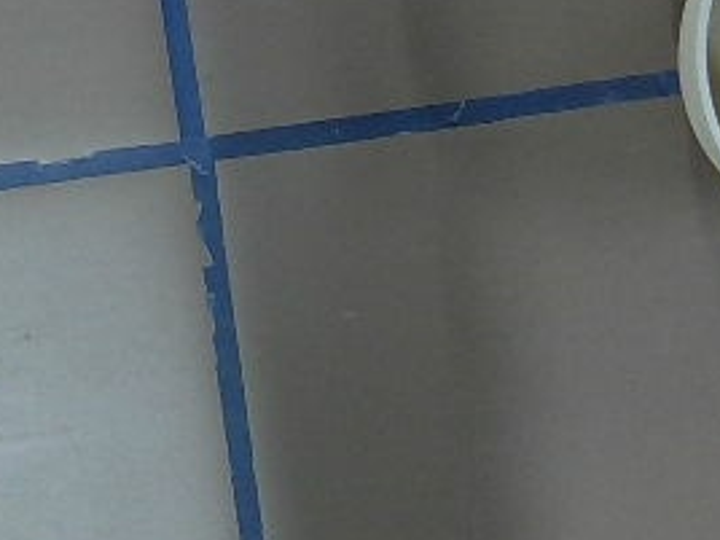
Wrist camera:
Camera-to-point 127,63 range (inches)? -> ~19.0 inches
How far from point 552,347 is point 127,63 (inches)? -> ~8.1 inches
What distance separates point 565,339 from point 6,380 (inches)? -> ~9.0 inches
